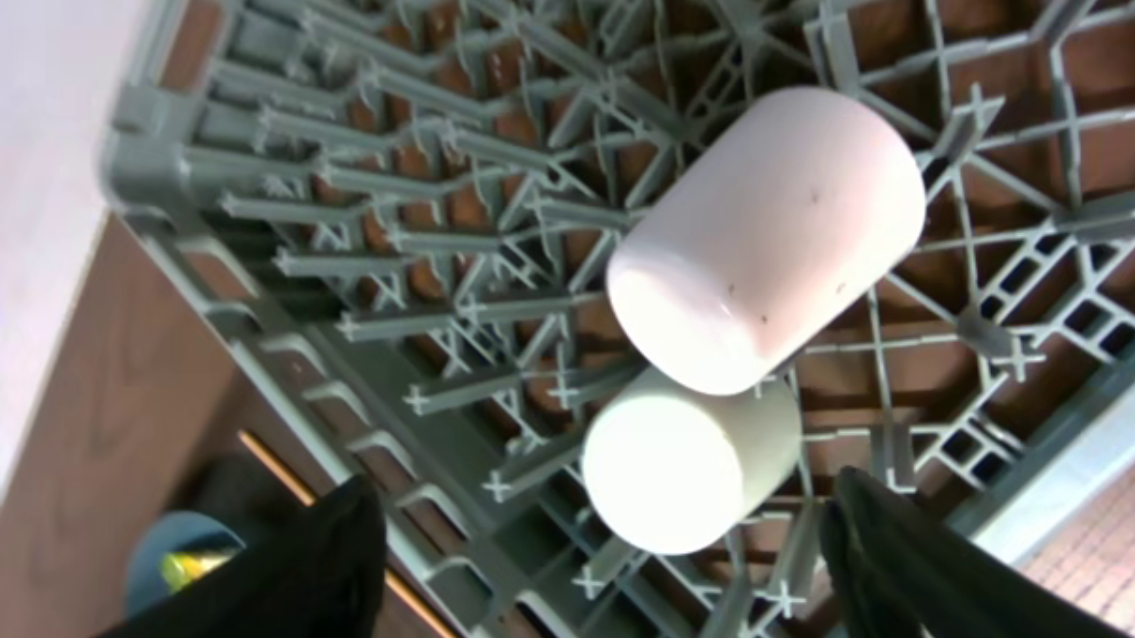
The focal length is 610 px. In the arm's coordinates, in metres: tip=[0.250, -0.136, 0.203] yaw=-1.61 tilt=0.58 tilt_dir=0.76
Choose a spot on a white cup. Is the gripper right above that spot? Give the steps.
White cup: at (785, 222)
Spot straight below the gripper: (754, 391)
Error right in the image ≈ 0.015 m
Error up in the image ≈ 0.055 m
Image right, in the arm's axes = (cos(yaw), sin(yaw)) = (cos(-1.61), sin(-1.61)) = (-0.039, -0.999)
Image up, in the arm's axes = (-sin(yaw), cos(yaw)) = (0.999, -0.039)
Move = error right * image right + error up * image up = 0.015 * (-0.039, -0.999) + 0.055 * (0.999, -0.039) = (0.054, -0.017) m
Target = tip + move = (0.250, -0.136) + (0.054, -0.017) = (0.304, -0.153) m
Length of the move = sqrt(0.054^2 + (-0.017)^2) = 0.057 m
Lined up (within 0.02 m)? 0.057 >= 0.02, so no
